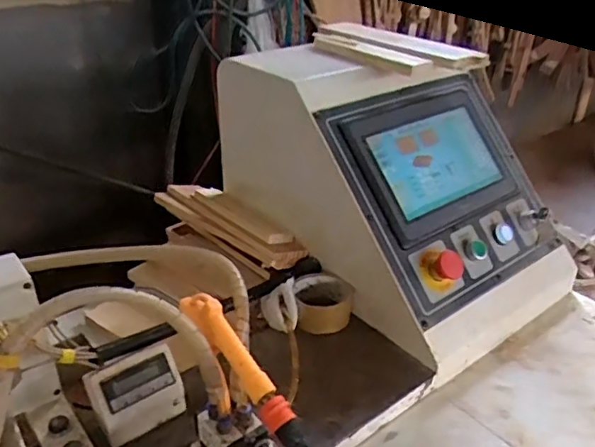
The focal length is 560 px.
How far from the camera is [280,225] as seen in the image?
2.951 feet

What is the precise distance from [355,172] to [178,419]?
0.360m

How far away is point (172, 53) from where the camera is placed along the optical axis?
135.7 centimetres

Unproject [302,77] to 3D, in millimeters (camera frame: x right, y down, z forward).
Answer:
(8, -262, 1010)

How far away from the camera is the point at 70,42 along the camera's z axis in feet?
4.916

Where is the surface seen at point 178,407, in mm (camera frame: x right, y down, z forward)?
(-132, 203, 620)

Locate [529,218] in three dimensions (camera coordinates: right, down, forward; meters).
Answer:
(0.367, -0.008, 0.888)

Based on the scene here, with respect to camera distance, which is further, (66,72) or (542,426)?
(66,72)

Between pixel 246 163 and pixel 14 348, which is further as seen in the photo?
pixel 246 163

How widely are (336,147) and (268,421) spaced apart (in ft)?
1.170

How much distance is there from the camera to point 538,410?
693mm

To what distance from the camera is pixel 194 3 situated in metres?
1.337

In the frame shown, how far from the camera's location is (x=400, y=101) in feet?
3.115

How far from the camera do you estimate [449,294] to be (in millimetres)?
749

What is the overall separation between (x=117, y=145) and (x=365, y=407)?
1.243 m

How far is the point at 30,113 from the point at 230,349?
1272 mm

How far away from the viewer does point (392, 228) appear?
2.384ft

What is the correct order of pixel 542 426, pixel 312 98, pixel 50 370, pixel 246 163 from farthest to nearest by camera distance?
pixel 312 98, pixel 246 163, pixel 542 426, pixel 50 370

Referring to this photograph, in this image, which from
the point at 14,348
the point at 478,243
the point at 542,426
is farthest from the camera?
the point at 478,243

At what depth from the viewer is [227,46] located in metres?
1.364

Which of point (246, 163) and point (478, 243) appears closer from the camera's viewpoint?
point (478, 243)

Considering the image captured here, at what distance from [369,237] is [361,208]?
38 mm

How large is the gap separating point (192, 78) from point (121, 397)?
3.253 ft
